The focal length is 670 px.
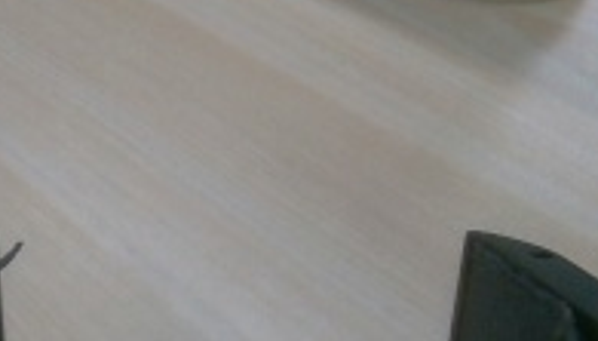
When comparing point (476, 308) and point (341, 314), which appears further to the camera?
point (341, 314)

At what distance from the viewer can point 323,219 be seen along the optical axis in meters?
0.182

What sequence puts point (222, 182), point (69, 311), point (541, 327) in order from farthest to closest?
point (222, 182) > point (69, 311) > point (541, 327)

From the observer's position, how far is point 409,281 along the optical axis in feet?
0.565

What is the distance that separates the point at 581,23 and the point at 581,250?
0.082 meters

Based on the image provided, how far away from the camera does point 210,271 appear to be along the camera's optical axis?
17.2cm

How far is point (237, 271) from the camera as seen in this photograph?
172 millimetres

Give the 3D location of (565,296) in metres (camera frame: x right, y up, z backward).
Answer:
(0.030, -0.015, -0.083)

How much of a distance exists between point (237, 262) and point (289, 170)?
0.033 metres

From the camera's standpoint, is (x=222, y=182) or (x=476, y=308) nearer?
(x=476, y=308)

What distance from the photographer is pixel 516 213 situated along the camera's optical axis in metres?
0.185

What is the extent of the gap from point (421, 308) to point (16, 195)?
0.378 ft

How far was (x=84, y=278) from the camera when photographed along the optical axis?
16.9cm

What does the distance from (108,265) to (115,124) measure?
0.050 m

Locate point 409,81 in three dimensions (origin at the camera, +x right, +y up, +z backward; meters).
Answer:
(0.032, 0.026, -0.213)

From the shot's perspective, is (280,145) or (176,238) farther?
(280,145)

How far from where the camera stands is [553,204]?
18.7cm

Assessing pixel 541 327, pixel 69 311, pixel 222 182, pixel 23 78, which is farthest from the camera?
pixel 23 78

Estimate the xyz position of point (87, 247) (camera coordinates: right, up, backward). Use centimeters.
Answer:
(-5.7, -2.1, -17.4)

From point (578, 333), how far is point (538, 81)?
0.145m

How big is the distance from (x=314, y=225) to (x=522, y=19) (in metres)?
0.100

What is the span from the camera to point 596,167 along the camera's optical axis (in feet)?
0.639

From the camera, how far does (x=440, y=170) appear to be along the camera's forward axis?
193 mm
